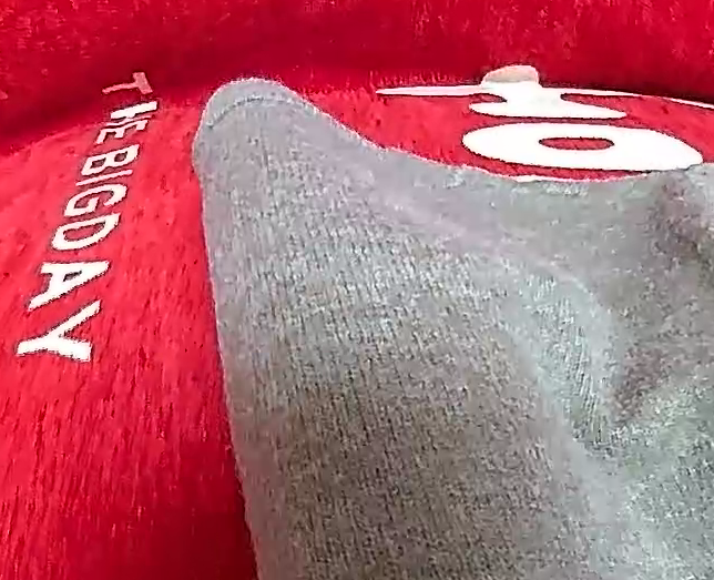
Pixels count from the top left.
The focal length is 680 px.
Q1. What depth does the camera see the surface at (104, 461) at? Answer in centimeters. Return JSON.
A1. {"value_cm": 19.1}

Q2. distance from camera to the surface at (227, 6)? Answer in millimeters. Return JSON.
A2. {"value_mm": 368}

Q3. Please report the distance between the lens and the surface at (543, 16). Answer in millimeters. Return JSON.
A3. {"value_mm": 385}

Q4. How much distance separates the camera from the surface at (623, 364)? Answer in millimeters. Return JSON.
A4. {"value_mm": 140}

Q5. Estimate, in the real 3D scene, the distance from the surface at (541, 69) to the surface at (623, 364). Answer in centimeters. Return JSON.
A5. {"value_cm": 33.3}

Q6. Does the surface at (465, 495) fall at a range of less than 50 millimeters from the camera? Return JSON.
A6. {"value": false}

